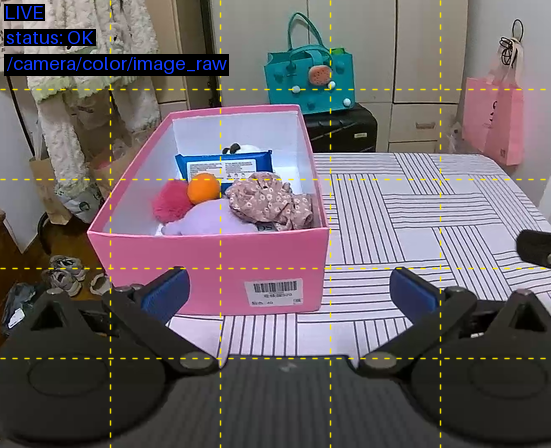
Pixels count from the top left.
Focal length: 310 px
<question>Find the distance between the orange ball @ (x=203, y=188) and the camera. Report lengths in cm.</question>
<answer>37.2 cm</answer>
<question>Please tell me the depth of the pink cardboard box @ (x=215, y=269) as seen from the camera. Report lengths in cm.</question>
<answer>25.4 cm</answer>
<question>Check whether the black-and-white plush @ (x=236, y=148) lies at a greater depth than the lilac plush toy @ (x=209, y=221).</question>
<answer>yes</answer>
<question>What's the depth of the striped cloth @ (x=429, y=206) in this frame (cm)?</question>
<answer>42.3 cm</answer>
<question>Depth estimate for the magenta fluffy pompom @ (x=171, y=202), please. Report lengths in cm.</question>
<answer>38.4 cm</answer>
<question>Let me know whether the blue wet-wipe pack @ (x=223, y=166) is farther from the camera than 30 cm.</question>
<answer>yes</answer>
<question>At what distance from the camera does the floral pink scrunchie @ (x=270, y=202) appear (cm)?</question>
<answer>33.4 cm</answer>
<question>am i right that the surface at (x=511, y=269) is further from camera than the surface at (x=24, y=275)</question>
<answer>no</answer>
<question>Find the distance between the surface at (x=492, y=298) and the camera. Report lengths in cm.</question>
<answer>28.5 cm</answer>
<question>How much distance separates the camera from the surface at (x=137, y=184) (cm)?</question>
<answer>34.7 cm</answer>
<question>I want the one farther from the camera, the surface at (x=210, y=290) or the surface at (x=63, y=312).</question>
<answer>the surface at (x=210, y=290)</answer>
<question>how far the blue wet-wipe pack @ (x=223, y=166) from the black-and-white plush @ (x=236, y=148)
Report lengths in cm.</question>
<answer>3.7 cm</answer>
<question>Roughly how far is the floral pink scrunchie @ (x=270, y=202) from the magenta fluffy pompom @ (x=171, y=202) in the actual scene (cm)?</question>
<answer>13.6 cm</answer>
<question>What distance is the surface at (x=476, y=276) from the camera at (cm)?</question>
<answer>31.4 cm</answer>
